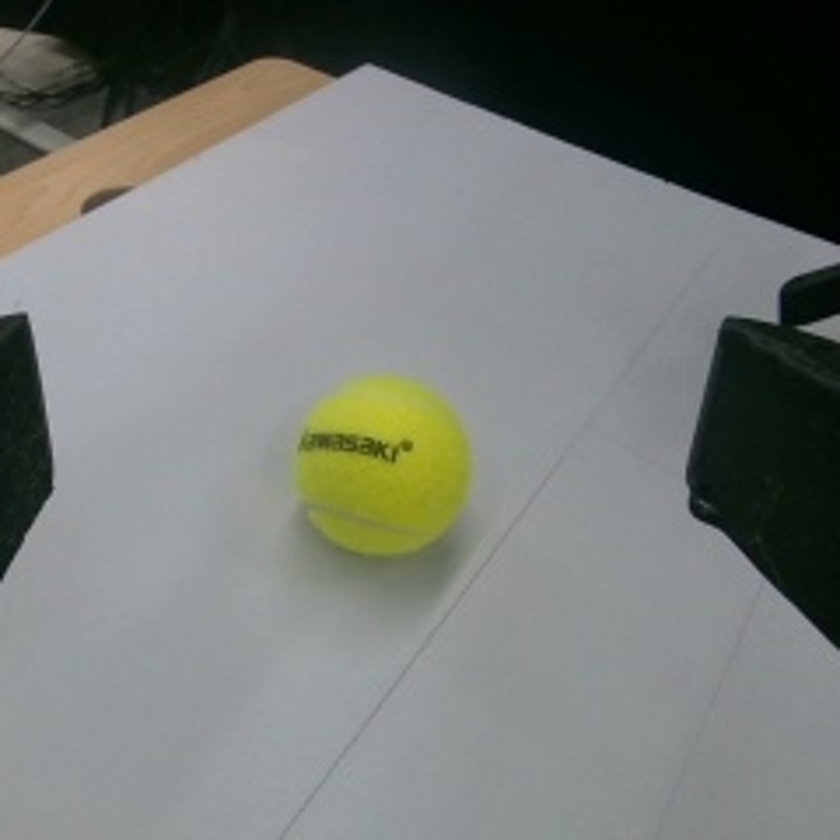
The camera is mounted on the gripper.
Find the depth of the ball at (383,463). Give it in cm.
25.8
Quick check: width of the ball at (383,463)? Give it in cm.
6.3
